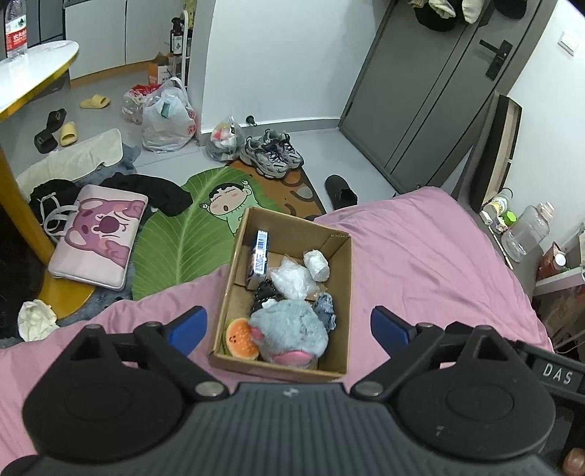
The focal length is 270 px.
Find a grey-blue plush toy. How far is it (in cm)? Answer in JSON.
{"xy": [289, 334], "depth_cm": 30.0}
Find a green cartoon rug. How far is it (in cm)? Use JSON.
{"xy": [175, 250], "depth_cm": 88.6}
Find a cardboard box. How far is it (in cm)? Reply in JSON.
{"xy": [159, 71], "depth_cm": 117.3}
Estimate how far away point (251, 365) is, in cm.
27.3
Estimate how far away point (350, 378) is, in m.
0.357
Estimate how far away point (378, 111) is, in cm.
135.0
